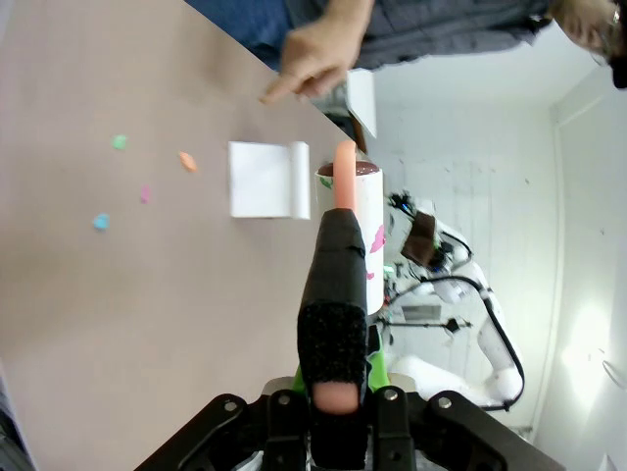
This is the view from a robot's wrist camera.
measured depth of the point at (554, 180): 3.24 m.
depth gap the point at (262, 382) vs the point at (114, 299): 0.28 m.
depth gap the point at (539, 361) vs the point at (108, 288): 3.02 m.
